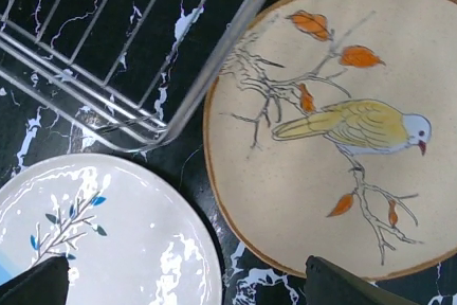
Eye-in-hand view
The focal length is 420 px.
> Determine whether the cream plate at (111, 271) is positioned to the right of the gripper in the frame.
no
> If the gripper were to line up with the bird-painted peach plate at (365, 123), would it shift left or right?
right
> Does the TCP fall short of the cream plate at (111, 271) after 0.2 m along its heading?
no
